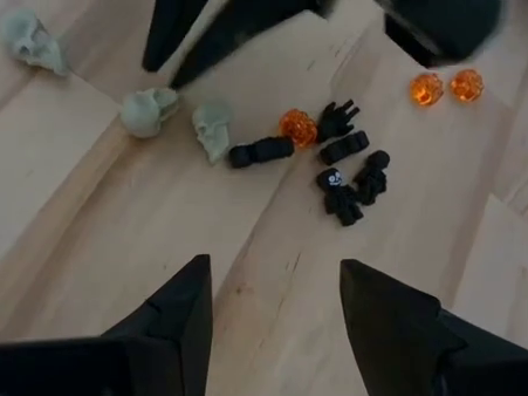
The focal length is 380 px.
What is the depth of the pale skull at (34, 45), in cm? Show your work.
Actual size ~ 1.9 cm
Endpoints: (18, 58), (49, 34)
Apparent size = sqrt((49 - 18)**2 + (58 - 34)**2) = 39 px
Distance = focal length * actual size / apparent size = 380 * 1.9 / 39 = 18.5 cm
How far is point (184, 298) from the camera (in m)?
0.077
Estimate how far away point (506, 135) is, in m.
0.293
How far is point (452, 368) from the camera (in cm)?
6.0
